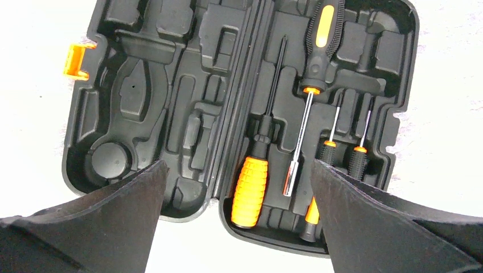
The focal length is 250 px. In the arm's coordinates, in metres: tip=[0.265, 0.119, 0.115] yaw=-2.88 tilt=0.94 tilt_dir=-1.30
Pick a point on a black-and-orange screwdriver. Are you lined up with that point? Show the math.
Black-and-orange screwdriver: at (327, 150)
Where the gripper would land if lowered straight down: (240, 160)
Error right in the image ≈ 0.081 m
Error up in the image ≈ 0.009 m
Image right, in the arm's axes = (cos(yaw), sin(yaw)) = (cos(-2.88), sin(-2.88)) = (-0.966, -0.259)
Image up, in the arm's axes = (-sin(yaw), cos(yaw)) = (0.259, -0.966)
Move = error right × image right + error up × image up = 0.081 × (-0.966, -0.259) + 0.009 × (0.259, -0.966) = (-0.076, -0.030) m
New position = tip + move = (0.265, 0.119) + (-0.076, -0.030) = (0.189, 0.089) m
Distance to move = √((-0.076)² + (-0.030)²) = 0.082 m
Lined up (within 0.02 m)? 0.082 ≥ 0.02, so no
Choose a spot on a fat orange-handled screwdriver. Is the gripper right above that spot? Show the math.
Fat orange-handled screwdriver: at (252, 178)
Where the gripper would land if lowered straight down: (240, 160)
Error right in the image ≈ 0.011 m
Error up in the image ≈ -0.016 m
Image right, in the arm's axes = (cos(yaw), sin(yaw)) = (cos(-2.88), sin(-2.88)) = (-0.966, -0.259)
Image up, in the arm's axes = (-sin(yaw), cos(yaw)) = (0.259, -0.966)
Move = error right × image right + error up × image up = 0.011 × (-0.966, -0.259) + (-0.016) × (0.259, -0.966) = (-0.015, 0.013) m
New position = tip + move = (0.265, 0.119) + (-0.015, 0.013) = (0.250, 0.132) m
Distance to move = √((-0.015)² + 0.013²) = 0.01985 m
Lined up (within 0.02 m)? 0.01985 < 0.02, so yes
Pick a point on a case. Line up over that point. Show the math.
Case: at (173, 70)
Where the gripper would land if lowered straight down: (240, 160)
Error right in the image ≈ -0.067 m
Error up in the image ≈ 0.090 m
Image right, in the arm's axes = (cos(yaw), sin(yaw)) = (cos(-2.88), sin(-2.88)) = (-0.966, -0.259)
Image up, in the arm's axes = (-sin(yaw), cos(yaw)) = (0.259, -0.966)
Move = error right × image right + error up × image up = -0.067 × (-0.966, -0.259) + 0.090 × (0.259, -0.966) = (0.088, -0.070) m
New position = tip + move = (0.265, 0.119) + (0.088, -0.070) = (0.353, 0.049) m
Distance to move = √(0.088² + (-0.070)²) = 0.112 m
Lined up before moving (within 0.02 m)? 0.112 ≥ 0.02, so no
